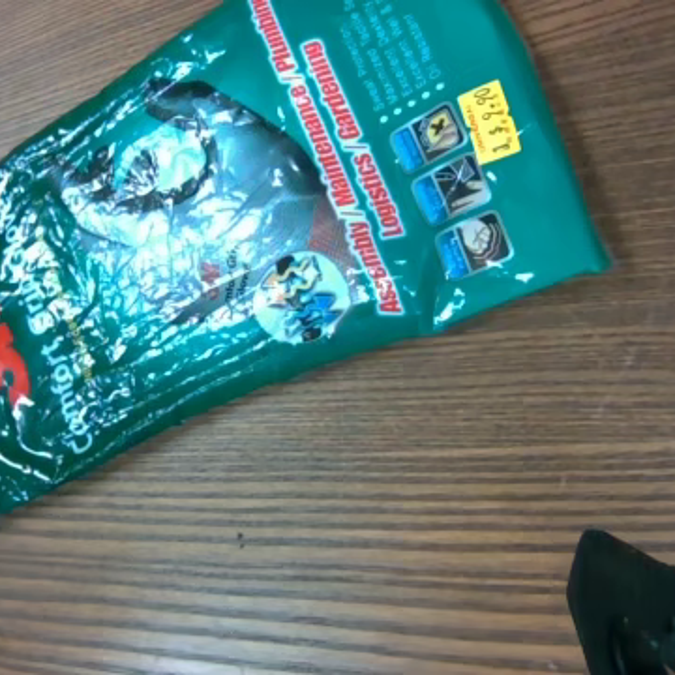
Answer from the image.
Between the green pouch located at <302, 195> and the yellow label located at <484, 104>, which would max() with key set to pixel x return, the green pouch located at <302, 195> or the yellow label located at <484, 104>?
the yellow label
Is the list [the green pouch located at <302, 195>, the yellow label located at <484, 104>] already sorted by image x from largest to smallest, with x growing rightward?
no
